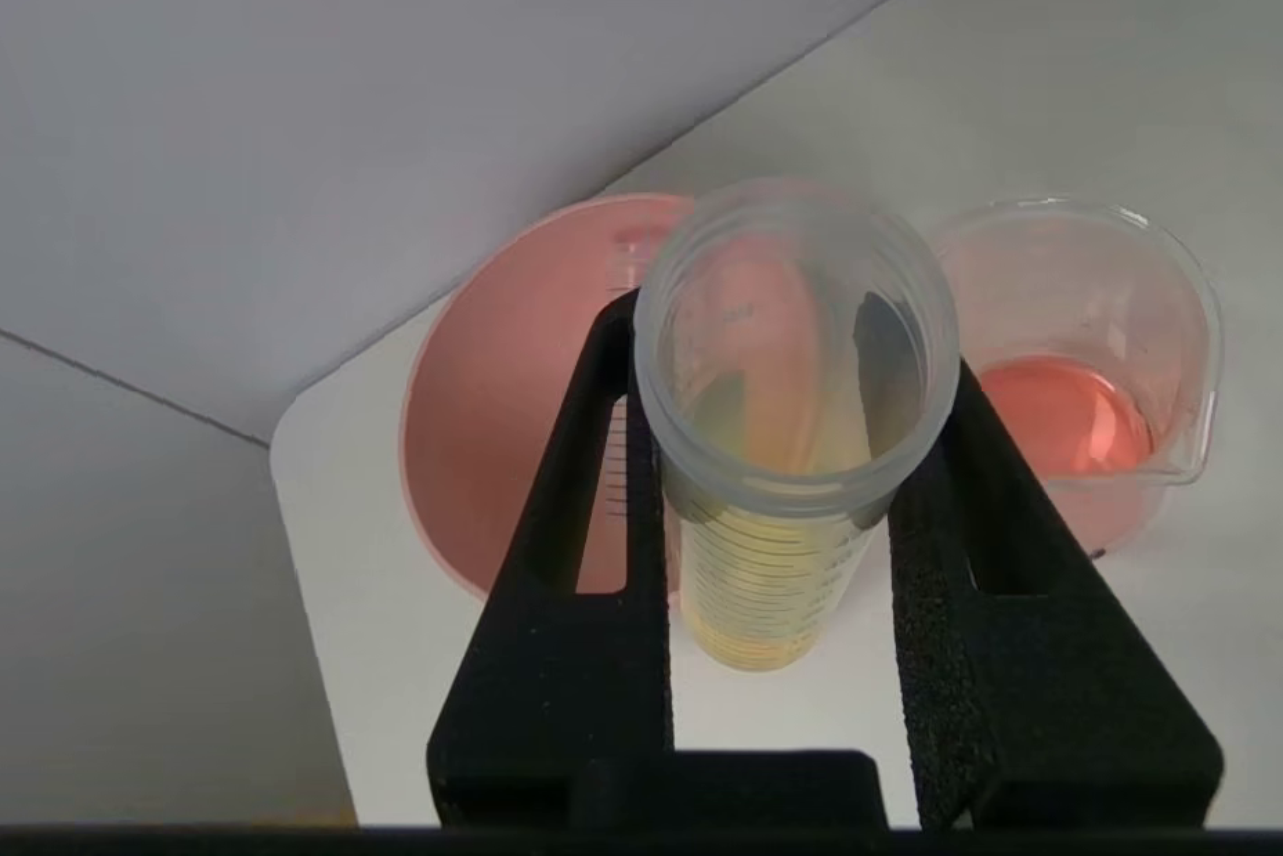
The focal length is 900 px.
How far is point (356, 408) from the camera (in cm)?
42.2
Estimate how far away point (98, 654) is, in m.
0.528
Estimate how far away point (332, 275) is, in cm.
39.0
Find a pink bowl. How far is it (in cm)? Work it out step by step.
Position in the image: (512, 325)
Opposite edges: (420, 535), (595, 199)
Span in the image = sqrt((595 - 420)**2 + (535 - 199)**2) = 379 px
Actual span ~ 13.2 cm
Distance from the camera = focal length * actual span / span in the image = 900 * 13.2 / 379 = 31.3 cm
